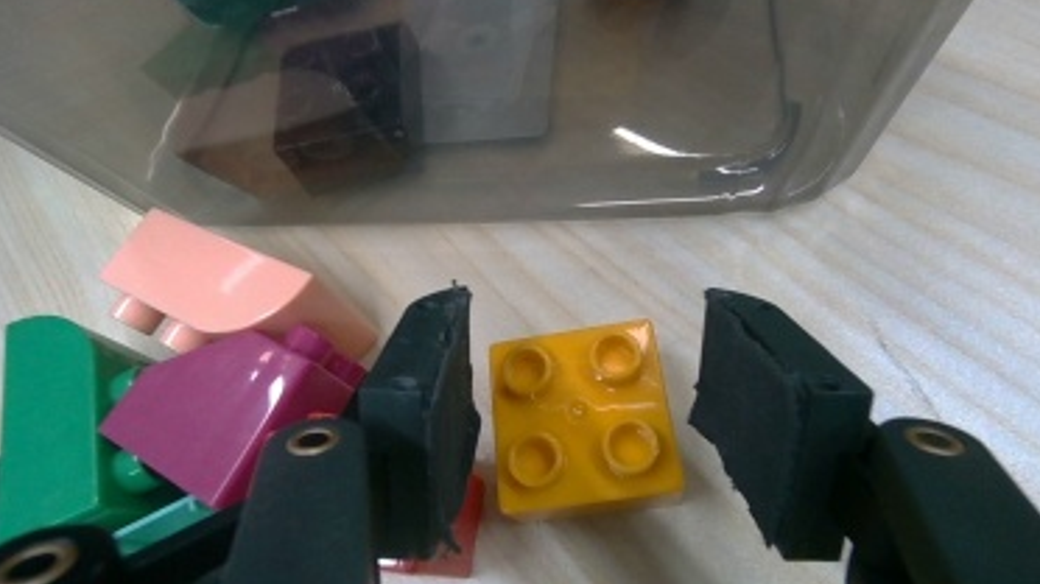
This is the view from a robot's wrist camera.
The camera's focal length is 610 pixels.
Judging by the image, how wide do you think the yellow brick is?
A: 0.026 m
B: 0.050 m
A: 0.026 m
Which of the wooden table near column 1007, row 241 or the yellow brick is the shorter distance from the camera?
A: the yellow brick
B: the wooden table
A: the yellow brick
